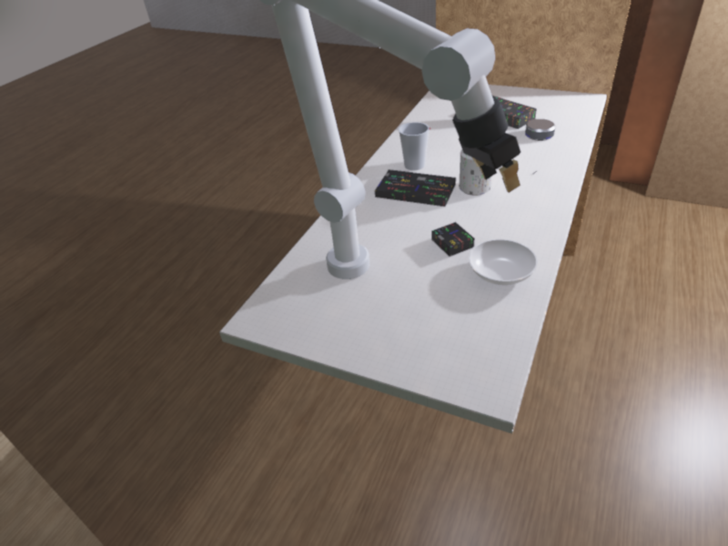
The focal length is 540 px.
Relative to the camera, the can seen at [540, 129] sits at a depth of 1.56m.
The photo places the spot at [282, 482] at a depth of 1.56m.
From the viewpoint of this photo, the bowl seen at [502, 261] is 1.17m away.
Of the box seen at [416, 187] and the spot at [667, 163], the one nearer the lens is the box seen at [416, 187].
